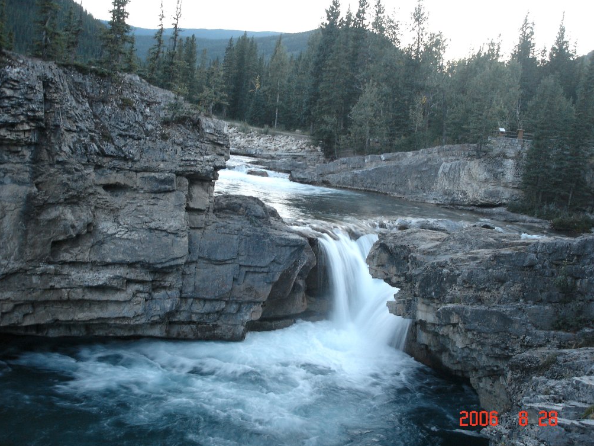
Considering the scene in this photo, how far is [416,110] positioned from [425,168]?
43.7 ft

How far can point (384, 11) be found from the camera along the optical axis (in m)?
67.1

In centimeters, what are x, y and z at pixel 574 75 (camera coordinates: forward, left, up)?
(6771, -3861, 2047)

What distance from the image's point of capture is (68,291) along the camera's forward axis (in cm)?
1333

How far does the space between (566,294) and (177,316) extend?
10.7 m

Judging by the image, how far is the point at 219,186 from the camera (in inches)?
1184

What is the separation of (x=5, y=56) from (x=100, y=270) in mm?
5944

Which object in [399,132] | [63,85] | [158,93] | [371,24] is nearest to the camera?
[63,85]

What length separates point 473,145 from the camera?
40.9m

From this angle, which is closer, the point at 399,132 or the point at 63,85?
the point at 63,85

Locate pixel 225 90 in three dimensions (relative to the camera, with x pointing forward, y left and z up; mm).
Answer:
(72858, 10543, 19526)

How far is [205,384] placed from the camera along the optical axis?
1347 cm

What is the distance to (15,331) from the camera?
13800mm

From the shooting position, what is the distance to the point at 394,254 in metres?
15.7

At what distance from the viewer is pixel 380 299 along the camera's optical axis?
18.3 m

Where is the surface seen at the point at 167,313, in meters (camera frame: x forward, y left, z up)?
(14.85, 3.90, -2.73)

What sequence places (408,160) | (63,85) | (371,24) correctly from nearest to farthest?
(63,85) → (408,160) → (371,24)

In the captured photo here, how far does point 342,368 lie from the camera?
15144 millimetres

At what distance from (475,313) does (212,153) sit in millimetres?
9115

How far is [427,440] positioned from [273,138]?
51746 millimetres

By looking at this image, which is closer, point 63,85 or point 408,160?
point 63,85

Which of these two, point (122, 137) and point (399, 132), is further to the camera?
point (399, 132)

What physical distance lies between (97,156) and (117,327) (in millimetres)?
5007
